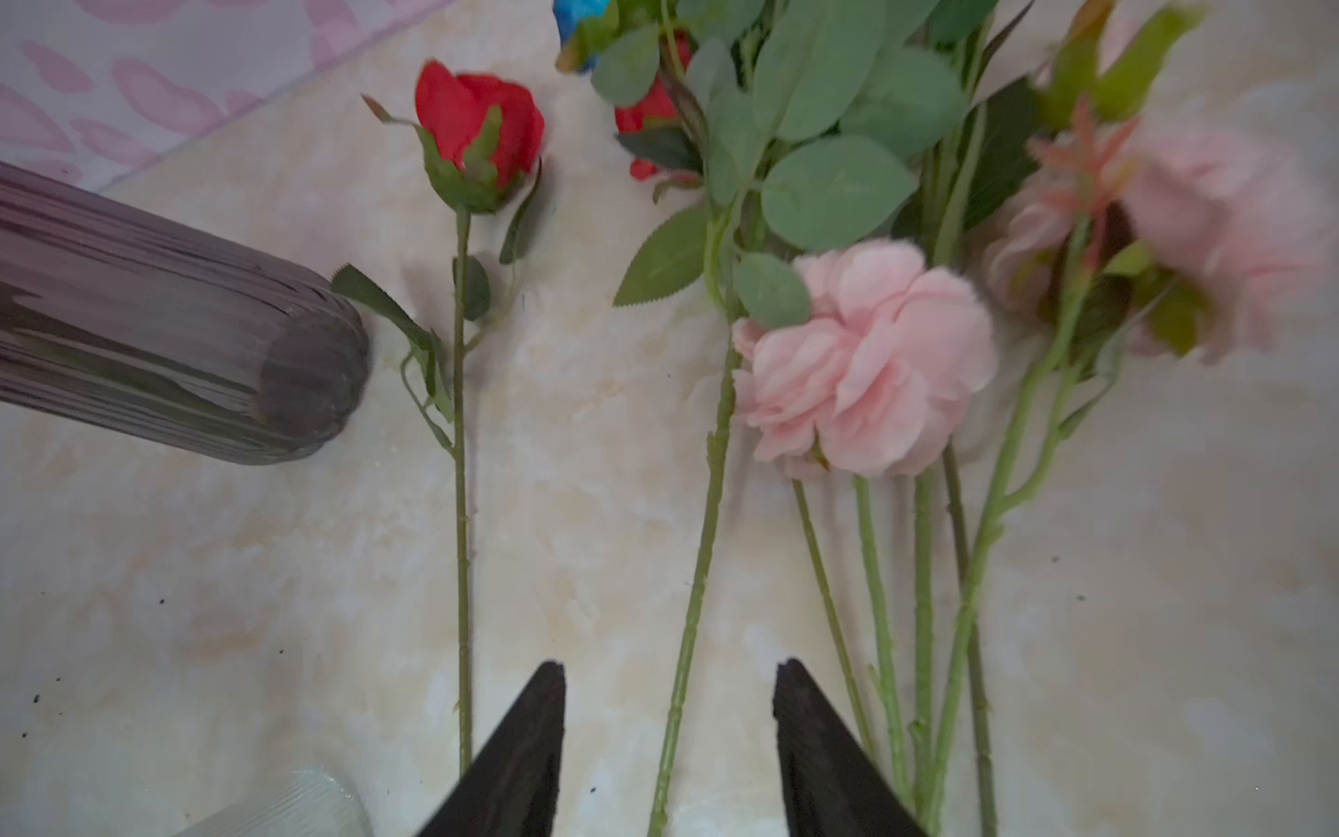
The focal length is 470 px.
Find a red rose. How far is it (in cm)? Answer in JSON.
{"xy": [453, 100], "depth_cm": 21.4}
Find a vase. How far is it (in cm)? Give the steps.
Position in the image: (174, 338)
Opposite edges: (129, 433), (196, 230)
Apparent size = √((196 - 129)² + (433 - 230)²) = 214 px
Real size ≈ 8.5 cm
Depth = focal length × real size / apparent size = 470 × 8.5 / 214 = 18.7 cm
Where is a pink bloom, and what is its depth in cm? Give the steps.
Position in the image: (862, 381)
Opposite edges: (749, 363), (995, 352)
Apparent size = √((995 - 749)² + (363 - 352)²) = 246 px
Real size ≈ 6.6 cm
Depth = focal length × real size / apparent size = 470 × 6.6 / 246 = 12.6 cm
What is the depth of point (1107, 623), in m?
0.148
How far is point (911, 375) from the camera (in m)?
0.124
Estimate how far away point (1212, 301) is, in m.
0.119
